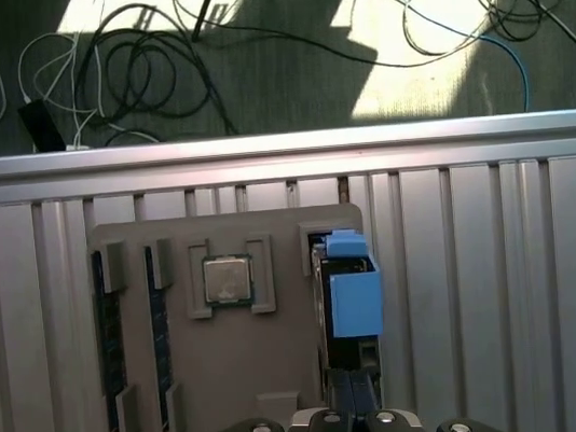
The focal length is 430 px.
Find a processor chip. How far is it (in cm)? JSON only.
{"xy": [228, 280], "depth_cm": 31.2}
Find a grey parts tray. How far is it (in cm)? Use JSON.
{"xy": [259, 371], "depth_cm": 32.6}
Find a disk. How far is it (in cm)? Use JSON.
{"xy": [355, 301], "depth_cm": 17.4}
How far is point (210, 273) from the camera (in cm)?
31.2
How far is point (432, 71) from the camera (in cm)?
116.0
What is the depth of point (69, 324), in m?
0.33
